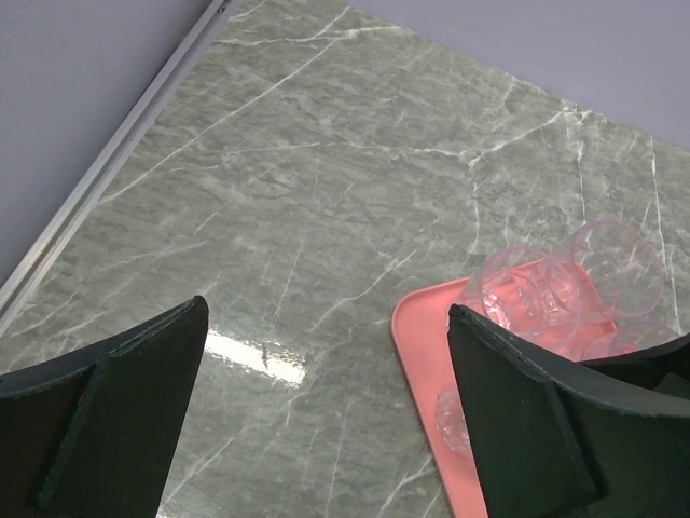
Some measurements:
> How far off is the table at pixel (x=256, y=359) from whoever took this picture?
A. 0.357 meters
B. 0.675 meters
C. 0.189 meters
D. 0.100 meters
A.
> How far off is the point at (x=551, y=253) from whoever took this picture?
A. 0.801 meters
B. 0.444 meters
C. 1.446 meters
B.
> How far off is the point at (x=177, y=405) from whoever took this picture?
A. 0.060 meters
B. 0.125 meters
B.
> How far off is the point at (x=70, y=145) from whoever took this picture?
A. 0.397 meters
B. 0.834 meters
A.
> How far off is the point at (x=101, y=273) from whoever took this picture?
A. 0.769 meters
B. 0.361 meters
B.
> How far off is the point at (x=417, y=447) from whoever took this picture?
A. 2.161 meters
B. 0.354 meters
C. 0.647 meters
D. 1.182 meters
B.
